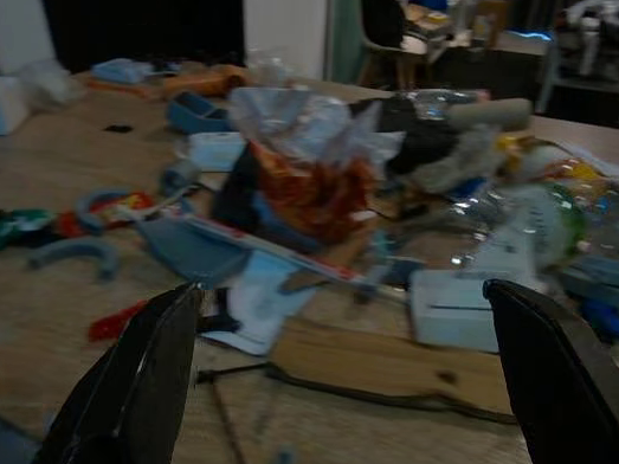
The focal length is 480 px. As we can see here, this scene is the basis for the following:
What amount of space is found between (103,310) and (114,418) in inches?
10.75

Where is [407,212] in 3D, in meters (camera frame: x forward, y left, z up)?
(0.412, -0.084, 0.017)

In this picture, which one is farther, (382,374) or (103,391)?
(382,374)

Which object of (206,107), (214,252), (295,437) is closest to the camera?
(295,437)

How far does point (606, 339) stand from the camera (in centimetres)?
30.5

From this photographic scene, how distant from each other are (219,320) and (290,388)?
70 millimetres

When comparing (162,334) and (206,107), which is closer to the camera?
(162,334)

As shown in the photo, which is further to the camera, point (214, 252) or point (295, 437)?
point (214, 252)

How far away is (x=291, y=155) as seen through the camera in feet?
1.193

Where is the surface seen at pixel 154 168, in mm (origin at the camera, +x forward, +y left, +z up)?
(503, 163, 67)

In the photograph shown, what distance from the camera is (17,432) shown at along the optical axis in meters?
0.244

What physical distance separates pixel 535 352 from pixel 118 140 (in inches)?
22.35

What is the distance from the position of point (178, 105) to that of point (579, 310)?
1.572ft

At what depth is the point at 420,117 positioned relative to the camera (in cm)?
50.3

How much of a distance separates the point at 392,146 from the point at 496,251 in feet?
0.394

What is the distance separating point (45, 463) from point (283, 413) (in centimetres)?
20.2

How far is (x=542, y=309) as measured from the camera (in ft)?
0.288

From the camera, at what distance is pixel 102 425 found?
65 millimetres

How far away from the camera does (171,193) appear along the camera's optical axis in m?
0.449

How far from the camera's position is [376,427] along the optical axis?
0.247 m

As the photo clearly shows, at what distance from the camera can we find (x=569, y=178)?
0.417 m

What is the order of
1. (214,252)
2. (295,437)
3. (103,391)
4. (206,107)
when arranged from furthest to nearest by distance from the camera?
1. (206,107)
2. (214,252)
3. (295,437)
4. (103,391)

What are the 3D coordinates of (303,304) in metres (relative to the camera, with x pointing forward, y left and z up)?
(0.325, 0.004, -0.049)
